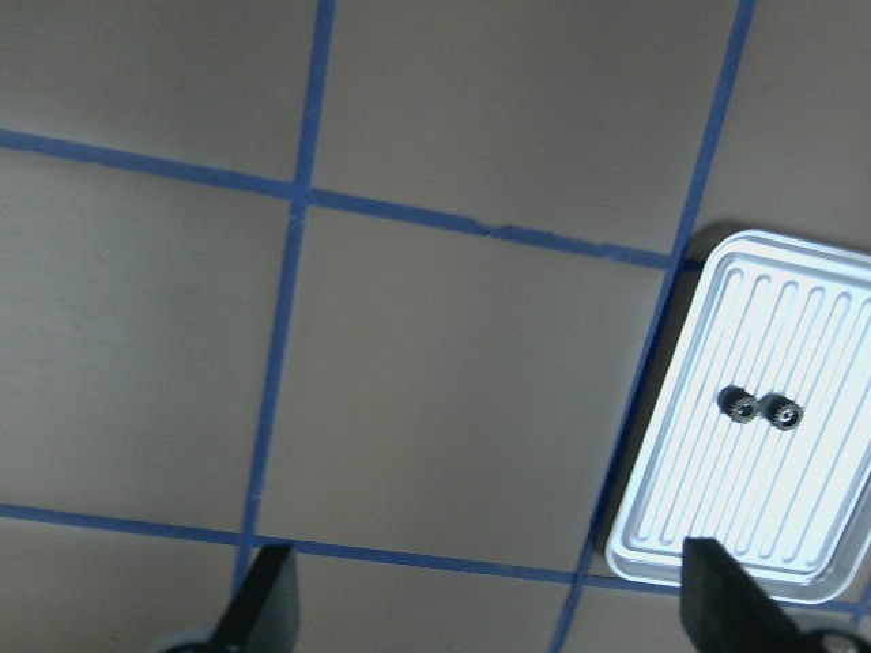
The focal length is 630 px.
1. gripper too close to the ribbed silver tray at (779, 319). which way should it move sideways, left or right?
Left
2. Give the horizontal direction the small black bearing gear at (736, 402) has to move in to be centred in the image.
Left
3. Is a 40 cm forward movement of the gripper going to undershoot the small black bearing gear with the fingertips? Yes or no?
No
